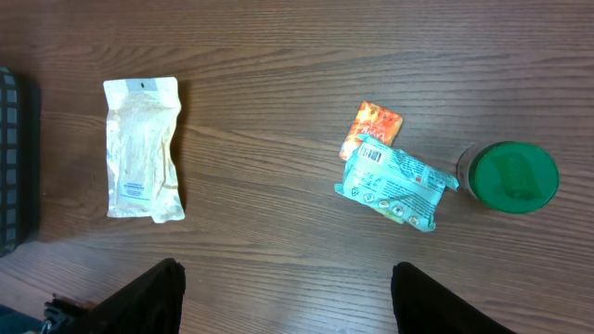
(1) Quick one: left or right to back the gripper off from the small orange carton at [378, 122]?
Solution: Left
(2) in this photo, which way does the small orange carton at [378, 122] have to slide to end up at the green-lidded jar: right or left?
Solution: Right
(3) Which sideways direction should the gripper take to stay clear of the barcode?
Solution: Left
